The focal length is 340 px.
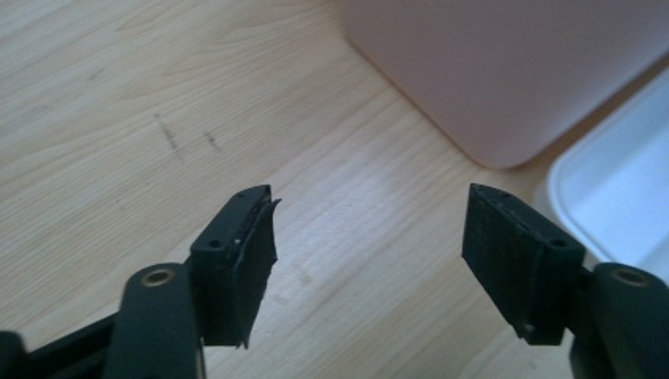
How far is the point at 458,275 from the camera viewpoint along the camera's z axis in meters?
0.177

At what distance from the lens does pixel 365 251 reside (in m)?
0.182

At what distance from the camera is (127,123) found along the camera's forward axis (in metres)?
0.214

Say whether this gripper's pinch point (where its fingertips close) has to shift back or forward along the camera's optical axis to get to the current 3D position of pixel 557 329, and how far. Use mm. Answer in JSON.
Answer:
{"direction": "back", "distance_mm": 41}

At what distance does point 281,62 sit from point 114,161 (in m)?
0.120

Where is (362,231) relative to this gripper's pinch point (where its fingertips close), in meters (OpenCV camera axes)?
(0.005, 0.015, 0.073)

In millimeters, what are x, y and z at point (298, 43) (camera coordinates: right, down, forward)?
(-24, -99, 230)

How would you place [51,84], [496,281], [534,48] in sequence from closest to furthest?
1. [496,281]
2. [534,48]
3. [51,84]

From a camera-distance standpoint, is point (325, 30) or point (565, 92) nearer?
point (565, 92)

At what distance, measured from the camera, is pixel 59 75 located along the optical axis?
0.228 metres

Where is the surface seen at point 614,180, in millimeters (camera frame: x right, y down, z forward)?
(156, -5, 190)

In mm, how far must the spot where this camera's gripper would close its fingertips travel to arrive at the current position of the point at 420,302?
85

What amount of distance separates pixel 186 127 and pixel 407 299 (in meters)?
0.164

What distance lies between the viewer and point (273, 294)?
0.579ft

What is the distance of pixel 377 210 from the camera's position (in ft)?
0.622

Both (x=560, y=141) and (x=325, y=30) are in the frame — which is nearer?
(x=560, y=141)

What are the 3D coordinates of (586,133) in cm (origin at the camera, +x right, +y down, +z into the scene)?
(14.9, -3.3, 20.1)

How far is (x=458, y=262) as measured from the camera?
179mm

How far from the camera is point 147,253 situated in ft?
0.609

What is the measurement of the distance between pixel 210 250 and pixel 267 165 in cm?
13.5

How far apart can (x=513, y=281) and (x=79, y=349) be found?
89mm

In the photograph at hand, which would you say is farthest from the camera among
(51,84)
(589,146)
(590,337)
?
(51,84)

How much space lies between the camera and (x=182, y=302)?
0.061m

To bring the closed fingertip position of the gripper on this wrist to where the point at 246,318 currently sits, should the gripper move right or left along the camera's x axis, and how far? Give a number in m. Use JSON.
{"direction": "left", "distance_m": 0.030}

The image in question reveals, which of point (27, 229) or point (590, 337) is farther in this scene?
point (27, 229)

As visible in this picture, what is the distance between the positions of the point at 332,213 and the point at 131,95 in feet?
0.502

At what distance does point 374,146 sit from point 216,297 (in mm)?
149
